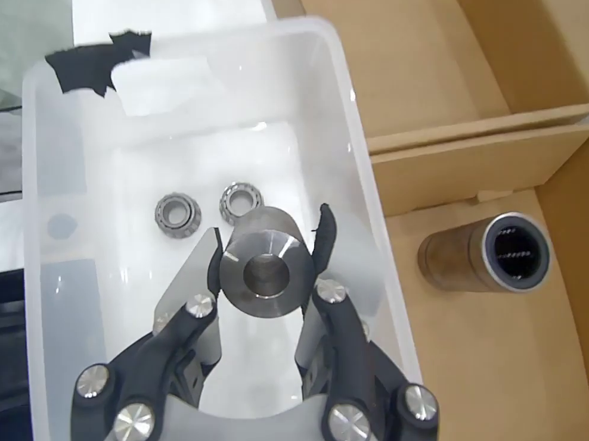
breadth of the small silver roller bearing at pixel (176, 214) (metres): 0.04
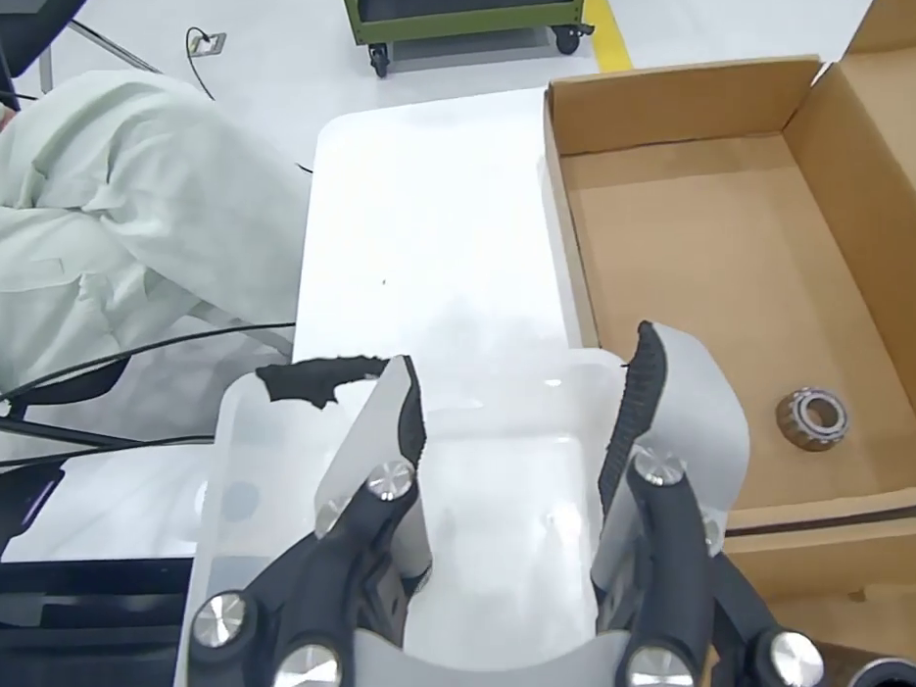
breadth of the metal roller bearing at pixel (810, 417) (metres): 0.04
